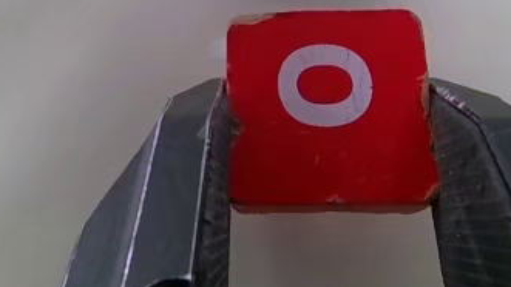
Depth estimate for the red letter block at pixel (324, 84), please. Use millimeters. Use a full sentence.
Seen from the camera, the red letter block at pixel (324, 84) lies at a depth of 98 millimeters.
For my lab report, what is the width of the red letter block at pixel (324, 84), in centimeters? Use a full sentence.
The physical width of the red letter block at pixel (324, 84) comes out to 2.9 centimeters.
